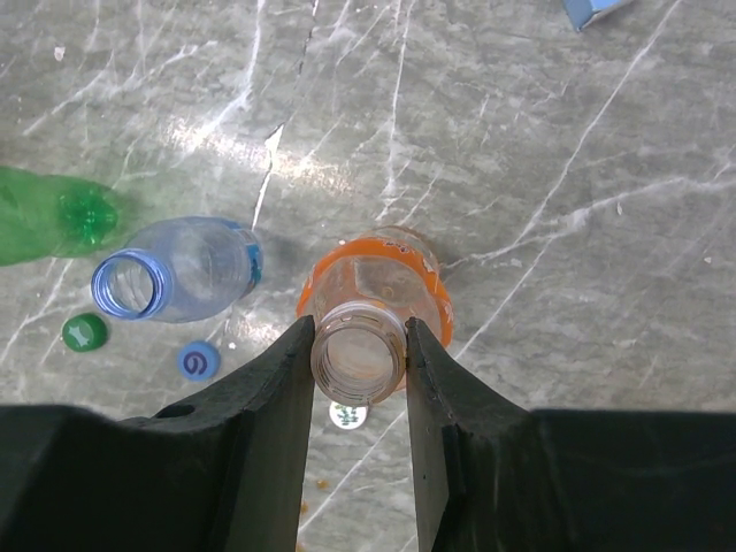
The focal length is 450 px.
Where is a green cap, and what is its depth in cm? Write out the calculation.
Position in the image: (85, 330)
Opposite edges: (78, 315), (90, 350)
Span in pixels = √((90 − 78)² + (350 − 315)²) = 37 px
Physical span ≈ 2.9 cm
Depth = focal length × physical span / span in pixels = 450 × 2.9 / 37 = 35.3 cm
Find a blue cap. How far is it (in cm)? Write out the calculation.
Position in the image: (198, 361)
Opposite edges: (184, 375), (213, 346)
Span in pixels = √((213 − 184)² + (375 − 346)²) = 41 px
Physical span ≈ 3.3 cm
Depth = focal length × physical span / span in pixels = 450 × 3.3 / 41 = 36.2 cm
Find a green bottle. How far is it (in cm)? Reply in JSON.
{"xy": [52, 215], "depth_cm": 28.3}
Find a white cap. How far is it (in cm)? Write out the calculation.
Position in the image: (346, 416)
Opposite edges: (329, 414), (364, 420)
Span in pixels = √((364 − 329)² + (420 − 414)²) = 36 px
Physical span ≈ 2.8 cm
Depth = focal length × physical span / span in pixels = 450 × 2.8 / 36 = 35.0 cm
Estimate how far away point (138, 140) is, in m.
0.345
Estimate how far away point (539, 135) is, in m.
0.329
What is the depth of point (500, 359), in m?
0.351
